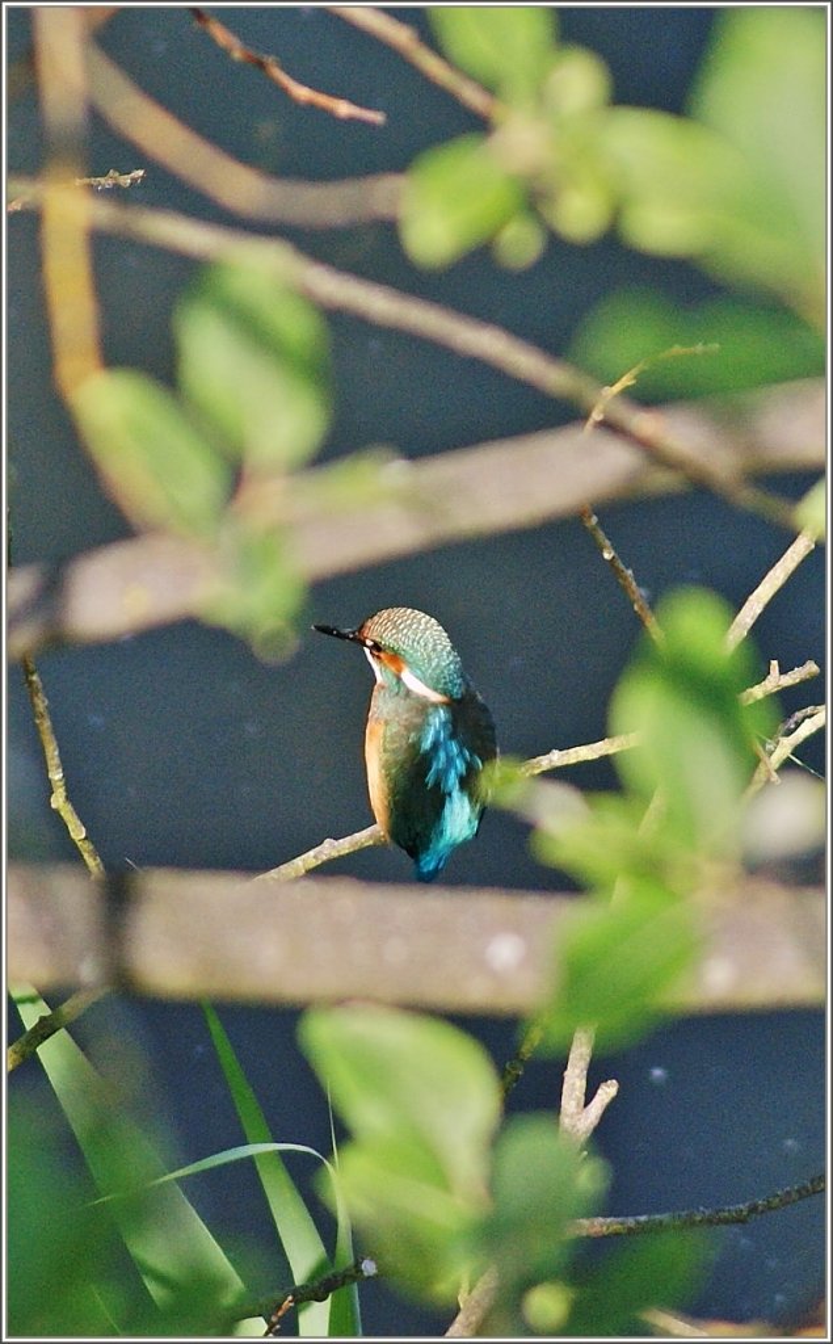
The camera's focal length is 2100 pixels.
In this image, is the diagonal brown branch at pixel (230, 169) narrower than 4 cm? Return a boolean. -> true
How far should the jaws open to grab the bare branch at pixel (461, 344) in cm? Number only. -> 1.2
